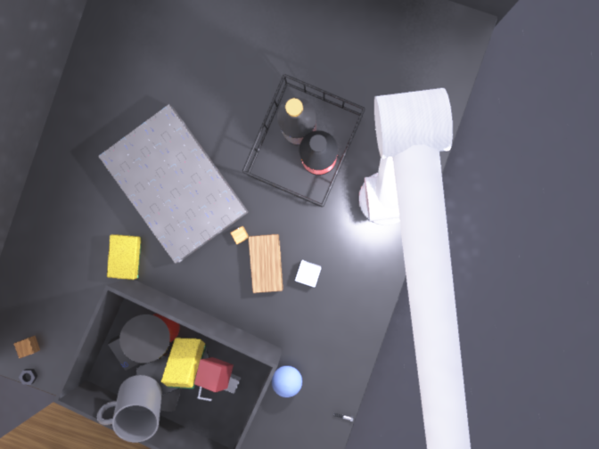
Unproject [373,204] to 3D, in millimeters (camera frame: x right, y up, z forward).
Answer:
(144, 39, 1320)

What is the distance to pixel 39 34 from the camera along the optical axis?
1.358 metres

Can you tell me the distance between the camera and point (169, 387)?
1.416 metres

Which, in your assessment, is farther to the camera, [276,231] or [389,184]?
[276,231]

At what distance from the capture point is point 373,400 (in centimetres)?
234.2

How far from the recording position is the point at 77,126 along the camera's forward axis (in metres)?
1.517

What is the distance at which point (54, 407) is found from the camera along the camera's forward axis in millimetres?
2333

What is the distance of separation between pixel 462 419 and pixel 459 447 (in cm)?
4.6

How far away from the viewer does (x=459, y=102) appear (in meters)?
1.488

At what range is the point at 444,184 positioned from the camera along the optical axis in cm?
232.8

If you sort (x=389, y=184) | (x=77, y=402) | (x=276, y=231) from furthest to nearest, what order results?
(x=276, y=231), (x=77, y=402), (x=389, y=184)

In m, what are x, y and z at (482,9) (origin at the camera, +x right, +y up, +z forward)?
(0.400, 0.470, 1.472)

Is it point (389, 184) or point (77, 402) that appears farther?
point (77, 402)

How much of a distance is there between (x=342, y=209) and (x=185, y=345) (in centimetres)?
45.0

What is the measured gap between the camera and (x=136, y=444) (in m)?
2.272

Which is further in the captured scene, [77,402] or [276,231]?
[276,231]

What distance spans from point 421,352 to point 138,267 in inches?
29.16

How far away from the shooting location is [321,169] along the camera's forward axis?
4.365 ft

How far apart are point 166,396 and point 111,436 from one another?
0.969 metres

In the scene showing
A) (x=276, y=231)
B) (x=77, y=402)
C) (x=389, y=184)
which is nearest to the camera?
(x=389, y=184)

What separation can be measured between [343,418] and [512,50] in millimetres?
1461

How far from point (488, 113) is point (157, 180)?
1.318 metres

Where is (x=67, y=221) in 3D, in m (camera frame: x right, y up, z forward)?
(-0.526, 0.007, 1.520)
